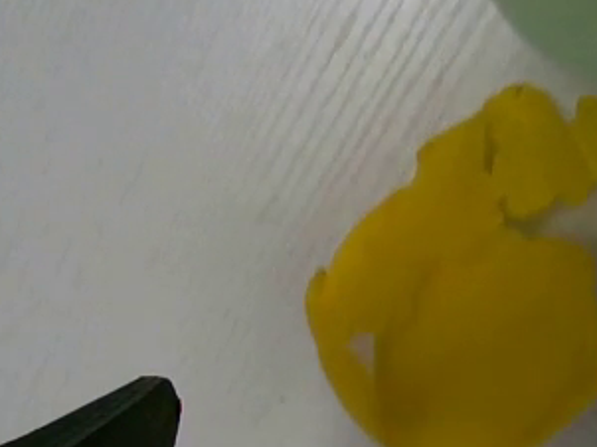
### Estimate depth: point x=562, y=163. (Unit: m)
Approximately 0.172 m.

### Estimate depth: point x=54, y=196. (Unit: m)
Approximately 0.249 m.

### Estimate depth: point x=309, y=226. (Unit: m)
Approximately 0.224 m.

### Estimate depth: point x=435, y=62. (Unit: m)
Approximately 0.202 m.

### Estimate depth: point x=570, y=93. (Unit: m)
Approximately 0.190 m.

